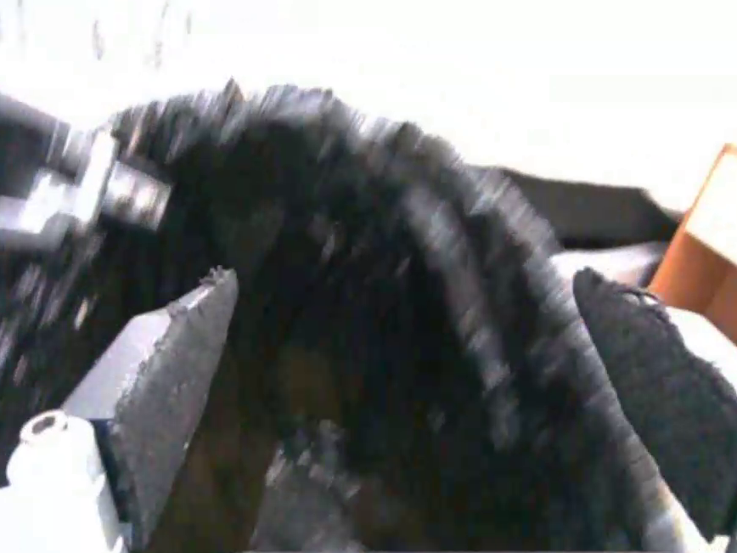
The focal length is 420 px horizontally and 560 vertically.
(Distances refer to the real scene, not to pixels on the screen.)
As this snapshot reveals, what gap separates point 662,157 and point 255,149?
0.904 meters

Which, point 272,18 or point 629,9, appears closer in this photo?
point 272,18

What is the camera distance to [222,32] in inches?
18.11

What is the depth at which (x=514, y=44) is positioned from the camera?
2.064 feet

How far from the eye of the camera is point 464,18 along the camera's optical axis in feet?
1.895

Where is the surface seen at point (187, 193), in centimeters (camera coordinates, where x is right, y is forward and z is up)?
(-9.3, 21.2, 3.2)

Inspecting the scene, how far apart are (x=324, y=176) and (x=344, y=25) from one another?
0.347 metres

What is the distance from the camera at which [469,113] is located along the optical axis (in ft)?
2.076

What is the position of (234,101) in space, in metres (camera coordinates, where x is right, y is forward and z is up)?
(-0.064, 0.198, 0.063)

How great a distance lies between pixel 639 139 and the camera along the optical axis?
79.0 centimetres

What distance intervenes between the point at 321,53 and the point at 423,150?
1.191ft

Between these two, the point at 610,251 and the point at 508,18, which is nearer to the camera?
the point at 508,18

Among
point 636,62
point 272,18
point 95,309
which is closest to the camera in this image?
point 95,309

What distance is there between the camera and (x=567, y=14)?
662 millimetres

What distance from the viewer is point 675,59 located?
761mm

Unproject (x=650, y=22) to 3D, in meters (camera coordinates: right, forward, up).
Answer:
(0.497, 0.722, 0.336)

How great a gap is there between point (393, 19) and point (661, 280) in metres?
0.858

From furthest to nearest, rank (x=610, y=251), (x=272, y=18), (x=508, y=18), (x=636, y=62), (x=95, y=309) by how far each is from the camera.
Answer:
(x=610, y=251)
(x=636, y=62)
(x=508, y=18)
(x=272, y=18)
(x=95, y=309)

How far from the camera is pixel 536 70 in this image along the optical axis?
0.658 metres

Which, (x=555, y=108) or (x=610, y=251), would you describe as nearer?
(x=555, y=108)

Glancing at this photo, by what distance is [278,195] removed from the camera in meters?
0.233

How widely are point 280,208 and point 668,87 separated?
0.849 metres

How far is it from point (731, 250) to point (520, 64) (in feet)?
2.002
